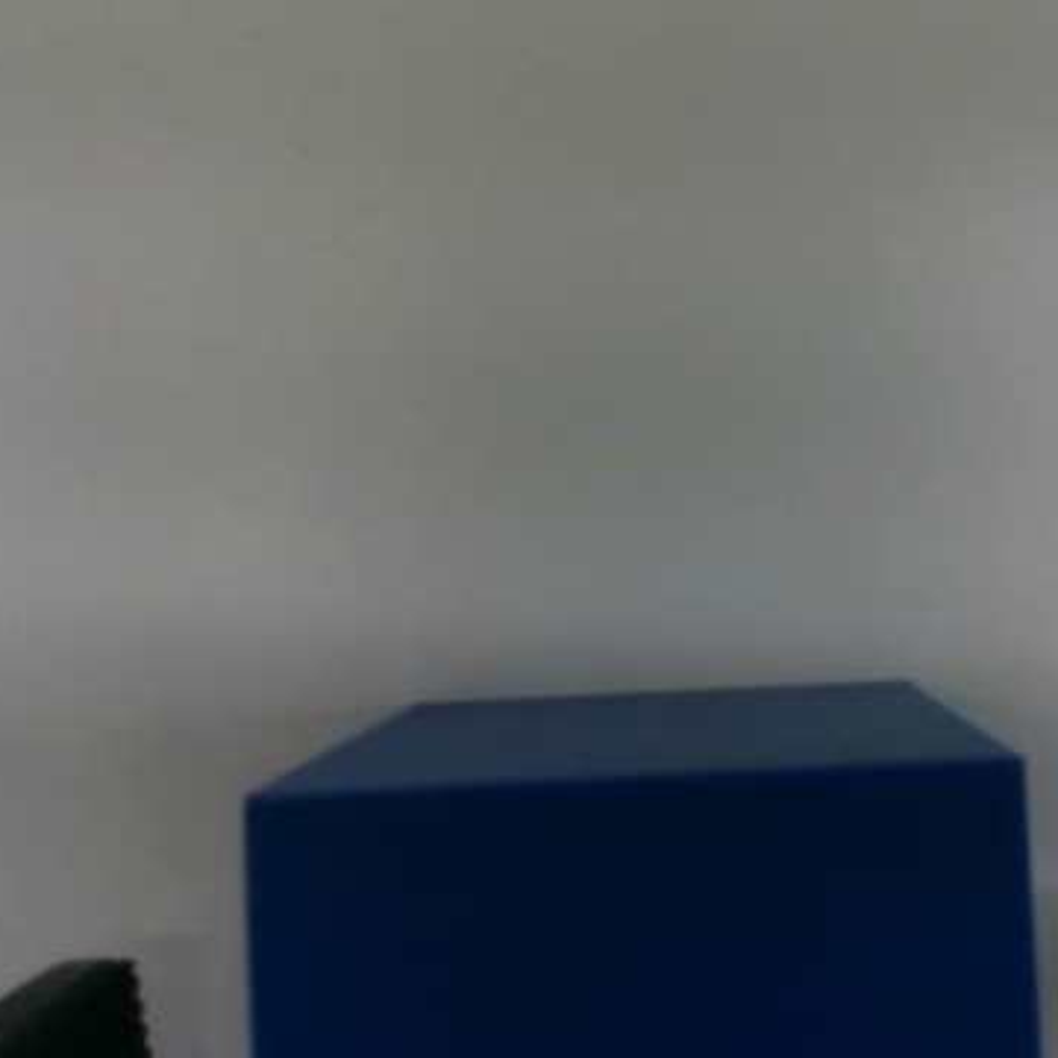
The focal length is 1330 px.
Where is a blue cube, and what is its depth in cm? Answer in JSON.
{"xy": [645, 877], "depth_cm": 10.6}
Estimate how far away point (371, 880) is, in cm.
10.6
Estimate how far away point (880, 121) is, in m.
0.14
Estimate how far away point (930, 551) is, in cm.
13.9
